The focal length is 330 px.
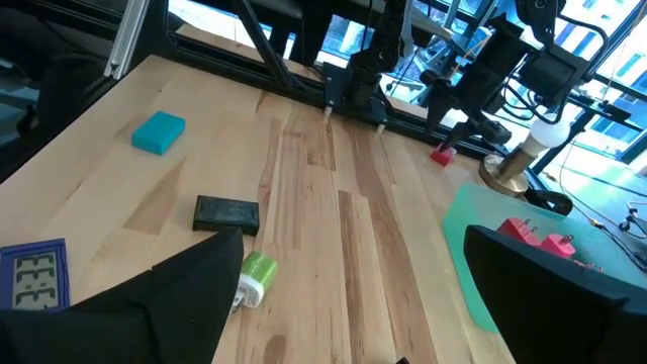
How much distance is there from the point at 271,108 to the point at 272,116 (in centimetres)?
2.5

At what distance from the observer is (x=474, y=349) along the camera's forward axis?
1.079ft

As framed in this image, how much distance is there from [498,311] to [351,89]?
553 mm

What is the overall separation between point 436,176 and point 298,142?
25.1cm

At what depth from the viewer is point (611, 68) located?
307.3 centimetres

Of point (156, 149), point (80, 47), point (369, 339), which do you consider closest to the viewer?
point (369, 339)

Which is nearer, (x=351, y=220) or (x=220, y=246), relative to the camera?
(x=220, y=246)

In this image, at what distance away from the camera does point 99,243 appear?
0.270 meters

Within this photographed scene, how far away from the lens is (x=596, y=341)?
6.1 centimetres

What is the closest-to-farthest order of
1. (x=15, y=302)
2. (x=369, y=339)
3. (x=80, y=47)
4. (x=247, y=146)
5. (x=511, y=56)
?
(x=15, y=302), (x=369, y=339), (x=247, y=146), (x=511, y=56), (x=80, y=47)

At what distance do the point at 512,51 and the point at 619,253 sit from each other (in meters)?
0.329

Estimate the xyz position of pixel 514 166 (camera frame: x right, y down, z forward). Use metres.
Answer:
(0.344, -0.030, 0.607)

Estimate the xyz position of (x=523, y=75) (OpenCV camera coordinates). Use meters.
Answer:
(0.283, -0.156, 0.475)

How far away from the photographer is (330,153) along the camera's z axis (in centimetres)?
50.4

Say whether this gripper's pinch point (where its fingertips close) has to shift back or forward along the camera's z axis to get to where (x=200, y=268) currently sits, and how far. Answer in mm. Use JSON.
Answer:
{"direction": "back", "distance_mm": 32}

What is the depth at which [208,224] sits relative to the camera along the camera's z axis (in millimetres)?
311

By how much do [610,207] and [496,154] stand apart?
10.366ft

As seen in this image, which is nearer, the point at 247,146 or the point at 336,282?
the point at 336,282

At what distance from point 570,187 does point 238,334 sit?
11.856 ft

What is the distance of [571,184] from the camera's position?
3.074 m

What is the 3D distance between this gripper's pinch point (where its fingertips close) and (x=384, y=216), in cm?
33.6

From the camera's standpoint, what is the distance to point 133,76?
1.533ft

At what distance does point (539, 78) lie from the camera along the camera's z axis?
1.526 ft

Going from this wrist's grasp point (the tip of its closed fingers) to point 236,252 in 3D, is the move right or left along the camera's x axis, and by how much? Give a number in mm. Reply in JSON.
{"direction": "left", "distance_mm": 39}

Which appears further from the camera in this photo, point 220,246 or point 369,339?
point 369,339

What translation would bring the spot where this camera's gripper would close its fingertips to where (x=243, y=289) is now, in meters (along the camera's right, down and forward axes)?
(-0.080, 0.068, 0.154)

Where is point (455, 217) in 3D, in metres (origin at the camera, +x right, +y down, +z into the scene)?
(0.170, 0.048, 0.442)
